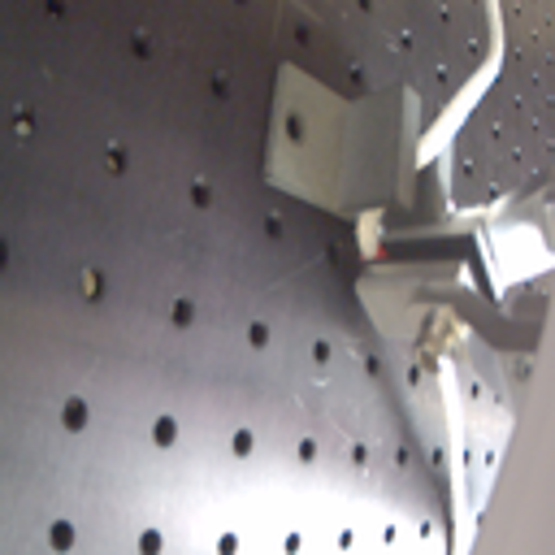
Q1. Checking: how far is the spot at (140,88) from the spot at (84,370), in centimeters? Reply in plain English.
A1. Straight-line distance, the spot at (140,88) to the spot at (84,370): 5.6 centimeters.

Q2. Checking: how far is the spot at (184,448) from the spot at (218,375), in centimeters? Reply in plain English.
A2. Straight-line distance, the spot at (184,448) to the spot at (218,375): 1.8 centimeters.

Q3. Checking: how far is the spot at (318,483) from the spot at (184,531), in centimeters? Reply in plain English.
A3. Straight-line distance, the spot at (318,483) to the spot at (184,531): 4.8 centimeters.

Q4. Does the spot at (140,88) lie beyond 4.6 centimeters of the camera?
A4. yes

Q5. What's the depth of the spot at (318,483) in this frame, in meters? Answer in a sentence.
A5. The spot at (318,483) has a depth from the camera of 0.146 meters.

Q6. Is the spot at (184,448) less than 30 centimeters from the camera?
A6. yes

